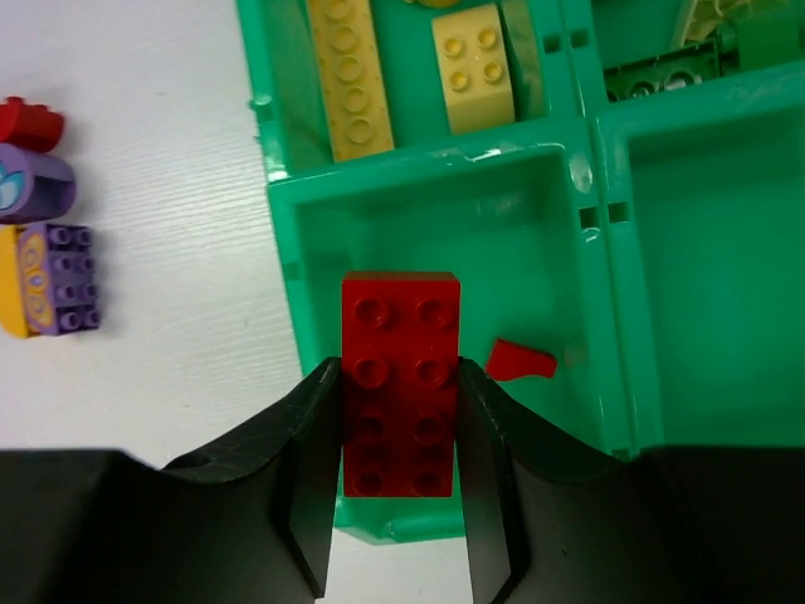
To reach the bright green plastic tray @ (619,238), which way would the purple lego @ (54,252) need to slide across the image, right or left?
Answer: right
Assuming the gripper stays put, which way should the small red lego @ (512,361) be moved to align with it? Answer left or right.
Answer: left
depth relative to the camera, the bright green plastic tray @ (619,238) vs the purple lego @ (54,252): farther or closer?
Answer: closer
